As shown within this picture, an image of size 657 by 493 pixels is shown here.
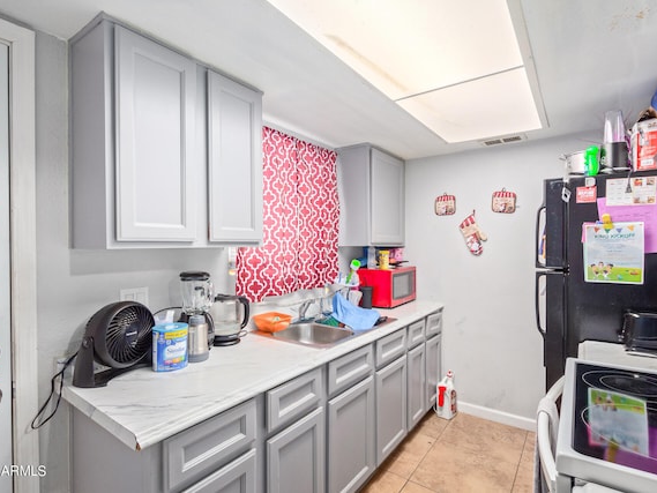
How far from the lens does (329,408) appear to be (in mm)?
1677

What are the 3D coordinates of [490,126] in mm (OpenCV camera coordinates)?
(1174, -870, 2498)

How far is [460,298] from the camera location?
2946 mm

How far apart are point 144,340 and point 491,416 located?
2.66m

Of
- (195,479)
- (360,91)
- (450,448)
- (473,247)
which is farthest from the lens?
(473,247)

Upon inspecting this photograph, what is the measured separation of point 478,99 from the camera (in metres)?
2.07

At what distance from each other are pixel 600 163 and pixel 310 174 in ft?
5.69

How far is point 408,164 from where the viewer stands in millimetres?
3242

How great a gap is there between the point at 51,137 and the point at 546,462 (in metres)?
1.91

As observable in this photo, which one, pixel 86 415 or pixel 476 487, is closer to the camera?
pixel 86 415

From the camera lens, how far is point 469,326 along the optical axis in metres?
2.90

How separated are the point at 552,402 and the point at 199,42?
1745 mm

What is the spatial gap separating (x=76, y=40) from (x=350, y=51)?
1096mm

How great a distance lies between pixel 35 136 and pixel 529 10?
182 cm

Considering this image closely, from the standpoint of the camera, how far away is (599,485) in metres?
0.70

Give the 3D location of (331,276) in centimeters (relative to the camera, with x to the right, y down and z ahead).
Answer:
(3, 24, 279)

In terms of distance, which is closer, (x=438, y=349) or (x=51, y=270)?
(x=51, y=270)

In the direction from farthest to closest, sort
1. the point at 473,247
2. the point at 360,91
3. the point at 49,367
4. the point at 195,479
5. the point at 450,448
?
1. the point at 473,247
2. the point at 450,448
3. the point at 360,91
4. the point at 49,367
5. the point at 195,479

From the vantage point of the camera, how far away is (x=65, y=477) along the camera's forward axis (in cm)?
136

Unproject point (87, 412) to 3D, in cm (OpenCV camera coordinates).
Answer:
(-80, 55, 117)

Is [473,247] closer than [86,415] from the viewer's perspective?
No

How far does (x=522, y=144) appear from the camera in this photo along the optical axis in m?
2.67

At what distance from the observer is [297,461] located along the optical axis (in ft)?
4.93
